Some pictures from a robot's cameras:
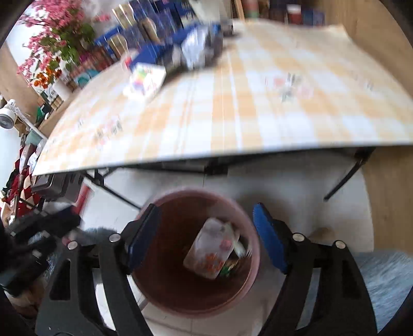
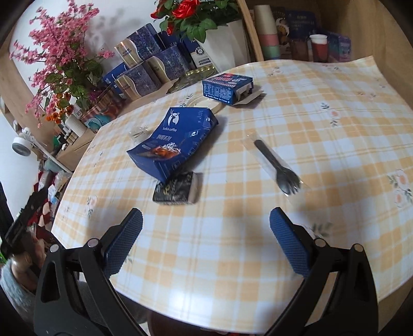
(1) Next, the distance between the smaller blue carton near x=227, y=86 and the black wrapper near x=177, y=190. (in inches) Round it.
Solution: 8
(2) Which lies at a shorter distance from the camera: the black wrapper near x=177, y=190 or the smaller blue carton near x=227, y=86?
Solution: black wrapper
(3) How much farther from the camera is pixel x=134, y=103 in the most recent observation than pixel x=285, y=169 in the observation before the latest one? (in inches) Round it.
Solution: 4
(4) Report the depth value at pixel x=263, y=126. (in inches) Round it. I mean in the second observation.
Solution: 10
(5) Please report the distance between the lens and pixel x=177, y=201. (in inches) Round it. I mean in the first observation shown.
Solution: 13
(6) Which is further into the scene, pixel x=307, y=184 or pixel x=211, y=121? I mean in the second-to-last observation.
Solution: pixel x=307, y=184
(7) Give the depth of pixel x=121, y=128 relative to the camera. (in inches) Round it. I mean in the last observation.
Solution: 20
